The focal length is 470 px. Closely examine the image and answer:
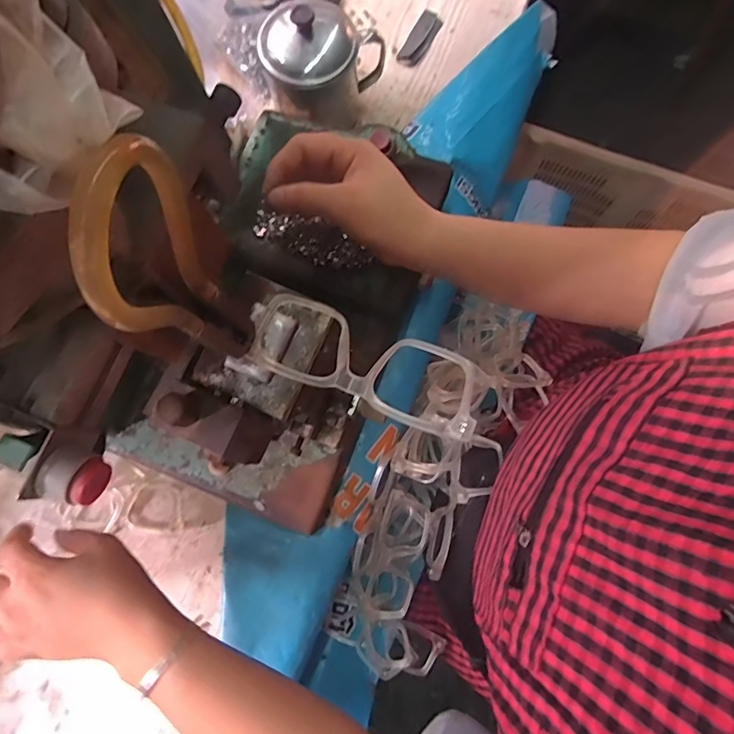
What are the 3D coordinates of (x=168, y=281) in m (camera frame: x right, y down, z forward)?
(-0.081, -0.035, 0.191)

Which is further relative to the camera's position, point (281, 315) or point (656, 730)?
point (281, 315)

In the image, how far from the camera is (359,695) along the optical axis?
0.489 meters

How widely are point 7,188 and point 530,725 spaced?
31.8 cm

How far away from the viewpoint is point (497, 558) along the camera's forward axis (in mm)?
327

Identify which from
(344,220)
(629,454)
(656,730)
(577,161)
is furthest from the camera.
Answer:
(577,161)

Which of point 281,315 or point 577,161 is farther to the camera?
point 577,161

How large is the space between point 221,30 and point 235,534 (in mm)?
531

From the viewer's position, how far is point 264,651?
0.410 metres

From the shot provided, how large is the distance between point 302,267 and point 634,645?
13.79 inches

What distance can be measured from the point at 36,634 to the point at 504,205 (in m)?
0.699

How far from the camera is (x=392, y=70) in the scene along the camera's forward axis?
53.0 cm

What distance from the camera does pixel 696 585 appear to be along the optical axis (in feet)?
0.648

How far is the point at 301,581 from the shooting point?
42.7cm

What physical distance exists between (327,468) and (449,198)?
299 millimetres

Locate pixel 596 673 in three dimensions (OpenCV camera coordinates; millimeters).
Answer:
(111, 149, 227)

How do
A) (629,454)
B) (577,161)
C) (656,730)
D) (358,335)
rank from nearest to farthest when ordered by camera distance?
1. (656,730)
2. (629,454)
3. (358,335)
4. (577,161)

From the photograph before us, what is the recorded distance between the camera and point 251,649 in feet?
1.342

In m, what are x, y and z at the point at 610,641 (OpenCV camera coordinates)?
(0.119, 0.134, 0.228)

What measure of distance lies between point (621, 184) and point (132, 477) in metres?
1.043

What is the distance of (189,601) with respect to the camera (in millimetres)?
432

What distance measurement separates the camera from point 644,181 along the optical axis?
3.120ft
